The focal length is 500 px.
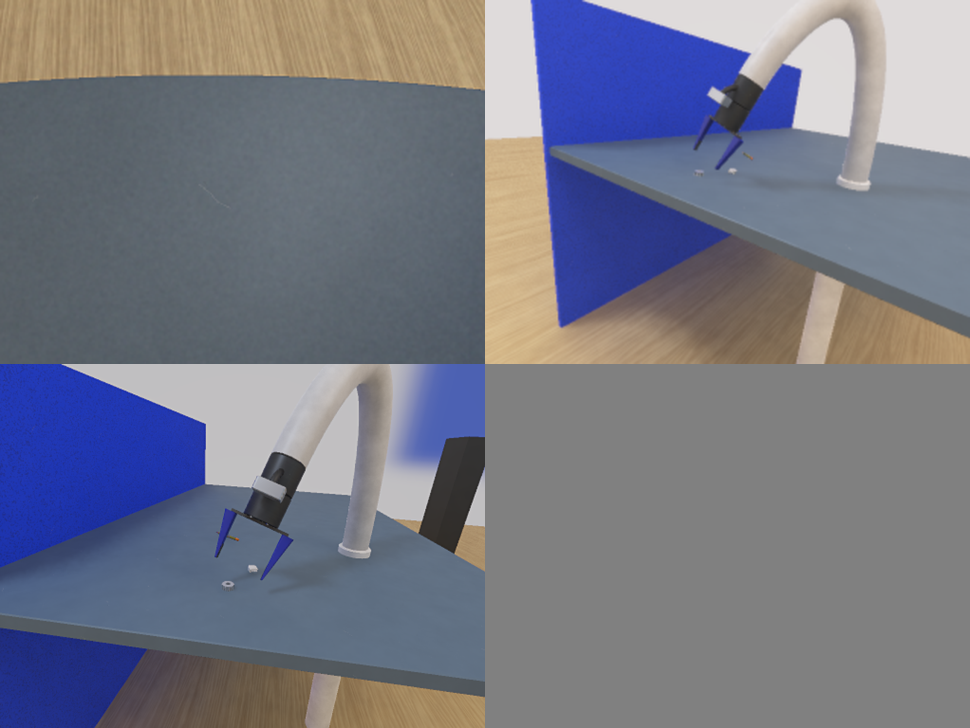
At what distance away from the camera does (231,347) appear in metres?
0.192

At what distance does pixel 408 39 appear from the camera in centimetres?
135.7

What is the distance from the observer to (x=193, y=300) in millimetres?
196

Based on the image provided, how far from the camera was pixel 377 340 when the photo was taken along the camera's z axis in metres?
0.209

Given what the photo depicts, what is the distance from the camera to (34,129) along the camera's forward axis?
208mm

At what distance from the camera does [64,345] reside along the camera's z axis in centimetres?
17.6

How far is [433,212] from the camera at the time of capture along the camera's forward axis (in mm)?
243
